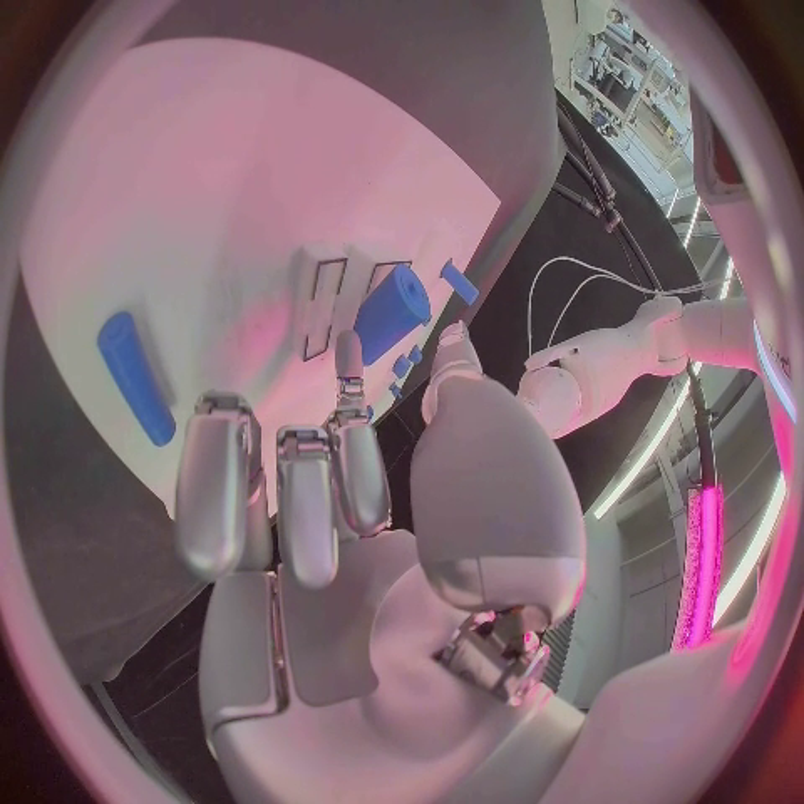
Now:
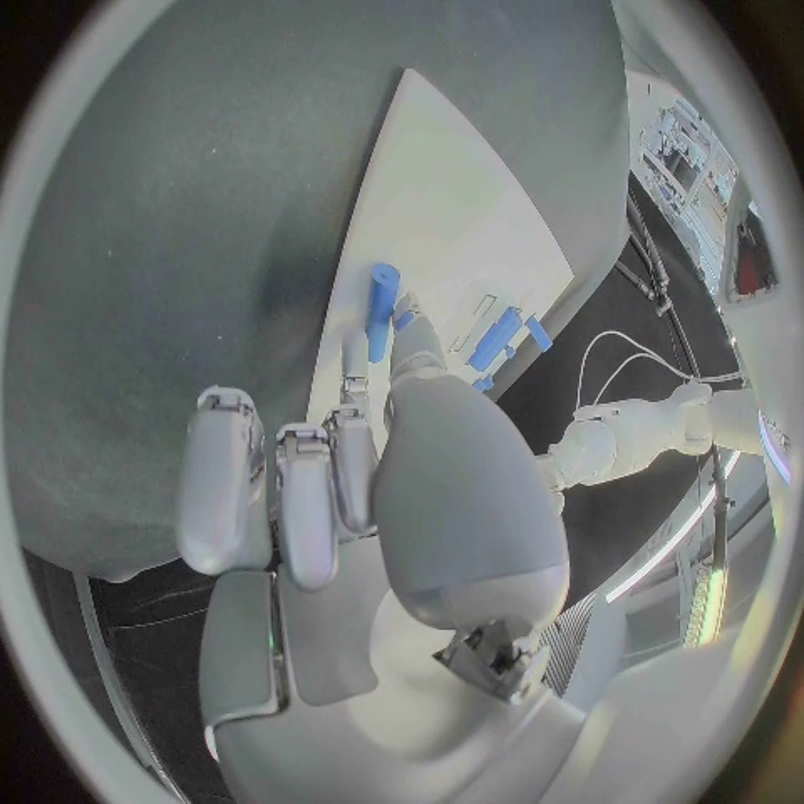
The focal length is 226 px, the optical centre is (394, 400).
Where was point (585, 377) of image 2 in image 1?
[534, 314]
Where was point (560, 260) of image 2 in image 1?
[470, 183]
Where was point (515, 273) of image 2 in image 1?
[387, 216]
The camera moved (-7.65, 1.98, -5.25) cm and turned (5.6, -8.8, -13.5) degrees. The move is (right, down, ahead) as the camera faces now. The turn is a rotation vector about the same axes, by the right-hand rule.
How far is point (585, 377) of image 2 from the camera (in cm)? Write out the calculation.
In image 1: (534, 314)
Lens distortion: too large to triangulate
Depth: about 58.1 cm
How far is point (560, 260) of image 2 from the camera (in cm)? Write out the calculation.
In image 1: (470, 183)
Lens distortion: too large to triangulate
Depth: about 21.2 cm
